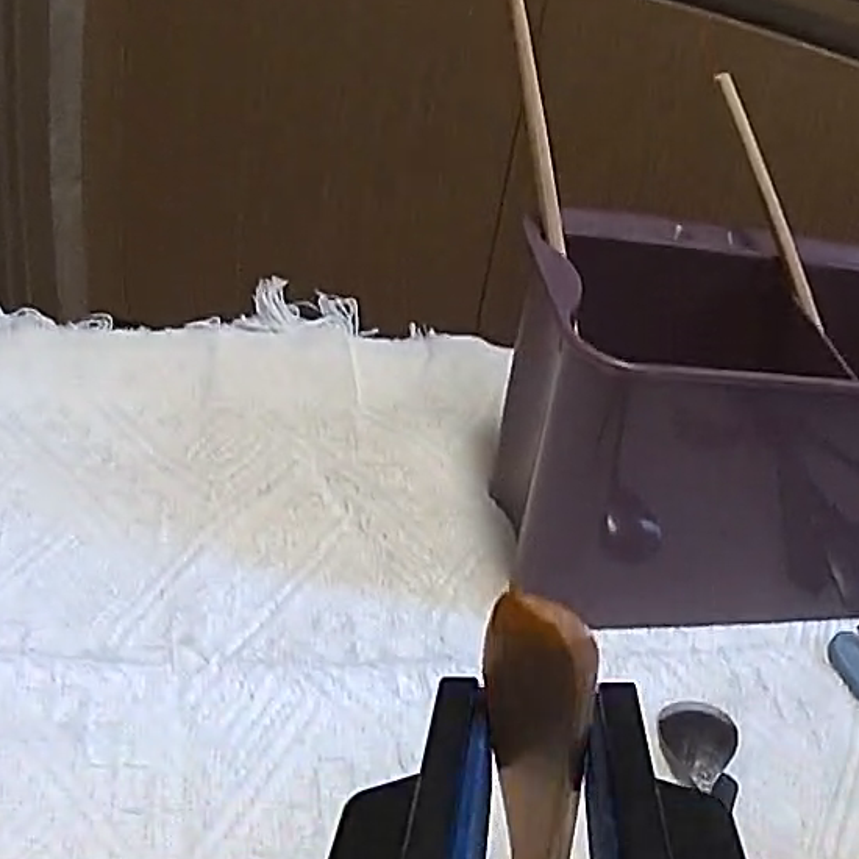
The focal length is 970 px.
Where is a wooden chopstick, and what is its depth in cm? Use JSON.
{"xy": [533, 100], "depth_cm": 29.0}
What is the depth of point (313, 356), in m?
0.40
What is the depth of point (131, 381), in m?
0.36
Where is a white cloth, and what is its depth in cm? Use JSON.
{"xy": [169, 594], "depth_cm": 28.6}
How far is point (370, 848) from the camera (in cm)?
8.8
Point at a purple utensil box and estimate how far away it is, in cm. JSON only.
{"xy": [689, 459], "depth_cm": 27.1}
